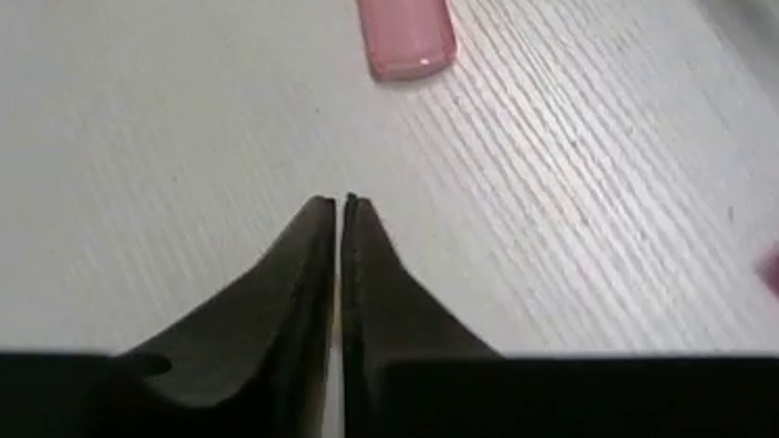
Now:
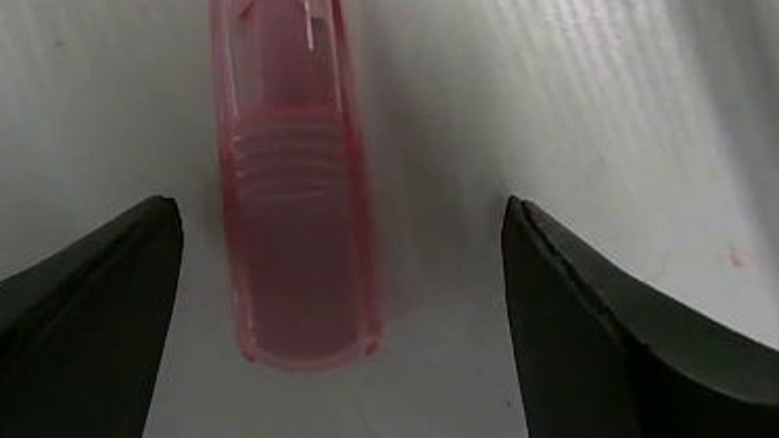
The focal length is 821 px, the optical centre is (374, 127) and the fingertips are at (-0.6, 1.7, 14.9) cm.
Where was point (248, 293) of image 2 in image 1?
[373, 24]
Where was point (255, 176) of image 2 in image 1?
out of view
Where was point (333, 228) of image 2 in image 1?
out of view
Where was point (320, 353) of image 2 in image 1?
[419, 59]
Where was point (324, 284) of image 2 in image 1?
[416, 10]
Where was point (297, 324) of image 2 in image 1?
[402, 37]
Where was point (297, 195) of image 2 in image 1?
out of view
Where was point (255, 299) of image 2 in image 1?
[377, 25]
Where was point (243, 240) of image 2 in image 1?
out of view
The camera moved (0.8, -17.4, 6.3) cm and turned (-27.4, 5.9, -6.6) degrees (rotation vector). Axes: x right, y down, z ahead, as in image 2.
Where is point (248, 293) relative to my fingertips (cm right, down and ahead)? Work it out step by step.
Match in image 1: (373, 24)
Lens distortion: small
Corrected for the turn = (373, 24) rotated by (27.4, -5.9, 6.6) degrees = (318, -444)
Parallax in y = -444 − 293 = -737 px
Pixels from centre = -444 − 127 = -571 px
Depth = (focal length × move down − pixels from centre × move ahead) ÷ parallax = (821 × (-17.4) − (-571) × 6.3) ÷ (-737) = (-14285.4 − (-3597.3)) ÷ (-737) = -10688.1 ÷ (-737) = 14.5 cm
Right of the camera = (x − centre x) × depth ÷ focal length = (248 − 374) × 14.5 ÷ 821 = -2.2 cm
Down from the camera = (y − centre y) × depth ÷ focal length = (293 − 127) × 14.5 ÷ 821 = 2.9 cm
Offset = (right, down, depth) − fingertips = (-2.2, 2.9, 14.5) − (-0.6, 1.7, 14.9) = (-1.6, 1.2, -0.4) cm
Between the fingers? yes
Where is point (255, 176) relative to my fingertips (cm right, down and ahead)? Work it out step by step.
Match in image 1: out of view, so can't triangulate
Depth ≈ 14.1 cm
Right of the camera = (x − centre x) × depth ÷ focal length = (255 − 374) × 14.1 ÷ 821 = -2.0 cm
Down from the camera = (y − centre y) × depth ÷ focal length = (176 − 127) × 14.1 ÷ 821 = 0.8 cm
Offset = (right, down, depth) − fingertips = (-2.0, 0.8, 14.1) − (-0.6, 1.7, 14.9) = (-1.4, -0.9, -0.8) cm
Between the fingers? maybe
